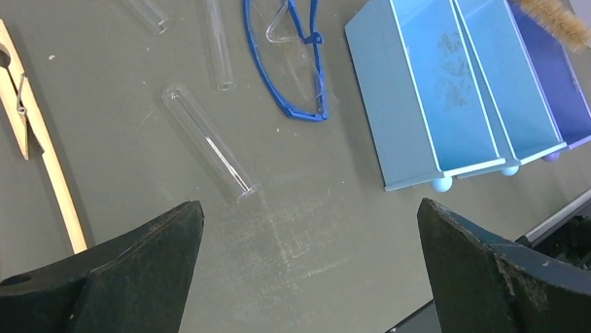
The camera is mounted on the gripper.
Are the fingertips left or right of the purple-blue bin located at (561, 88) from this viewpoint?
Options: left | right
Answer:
left
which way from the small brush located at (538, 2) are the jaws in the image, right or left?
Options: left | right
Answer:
left
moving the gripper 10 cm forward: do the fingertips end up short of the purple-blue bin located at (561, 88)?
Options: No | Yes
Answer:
Yes
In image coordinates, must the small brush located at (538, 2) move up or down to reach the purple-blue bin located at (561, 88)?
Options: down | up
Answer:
down
